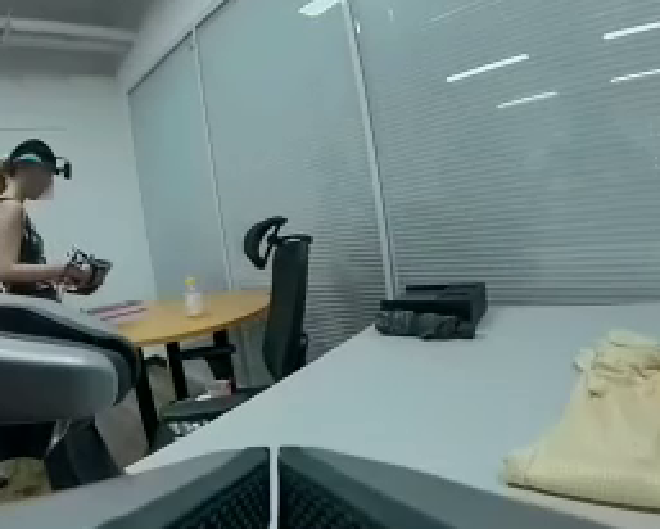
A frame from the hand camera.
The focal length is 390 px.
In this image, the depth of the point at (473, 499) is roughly 8 centimetres.
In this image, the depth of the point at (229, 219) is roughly 209 centimetres.
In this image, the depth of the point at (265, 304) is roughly 168 centimetres.
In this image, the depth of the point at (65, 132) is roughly 241 centimetres.
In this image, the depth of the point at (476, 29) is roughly 111 centimetres.
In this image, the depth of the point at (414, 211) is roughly 139 centimetres.
